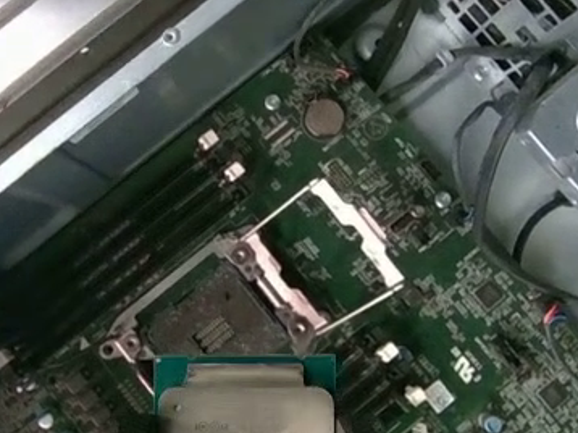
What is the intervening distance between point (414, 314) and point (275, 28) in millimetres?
158

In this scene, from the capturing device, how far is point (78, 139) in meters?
0.22

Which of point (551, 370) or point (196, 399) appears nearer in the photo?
point (196, 399)

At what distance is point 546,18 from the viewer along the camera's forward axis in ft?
0.96

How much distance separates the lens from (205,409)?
15.5 cm

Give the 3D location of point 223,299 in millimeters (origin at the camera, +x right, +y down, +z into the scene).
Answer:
(-33, 42, 323)

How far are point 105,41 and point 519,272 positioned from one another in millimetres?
239

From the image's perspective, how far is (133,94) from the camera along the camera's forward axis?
0.742 feet

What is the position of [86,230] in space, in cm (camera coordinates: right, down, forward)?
(-10.4, 0.7, 32.0)

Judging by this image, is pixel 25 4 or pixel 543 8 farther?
pixel 25 4

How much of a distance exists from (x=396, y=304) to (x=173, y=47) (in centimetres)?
19.9

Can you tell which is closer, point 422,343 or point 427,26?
point 422,343

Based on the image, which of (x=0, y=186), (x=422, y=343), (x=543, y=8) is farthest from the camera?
(x=422, y=343)

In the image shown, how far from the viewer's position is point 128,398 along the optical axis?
1.048ft

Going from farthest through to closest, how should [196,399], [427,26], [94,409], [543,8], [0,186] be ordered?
[427,26]
[94,409]
[543,8]
[0,186]
[196,399]

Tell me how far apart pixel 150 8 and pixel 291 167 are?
162 mm

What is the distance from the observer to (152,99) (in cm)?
24.8

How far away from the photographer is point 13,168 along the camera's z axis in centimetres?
17.6

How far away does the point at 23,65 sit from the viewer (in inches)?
13.65

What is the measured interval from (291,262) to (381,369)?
0.07m

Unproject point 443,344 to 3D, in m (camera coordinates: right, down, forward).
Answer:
(0.077, 0.064, 0.337)

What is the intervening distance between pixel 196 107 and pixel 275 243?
80mm

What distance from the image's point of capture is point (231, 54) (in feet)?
0.90
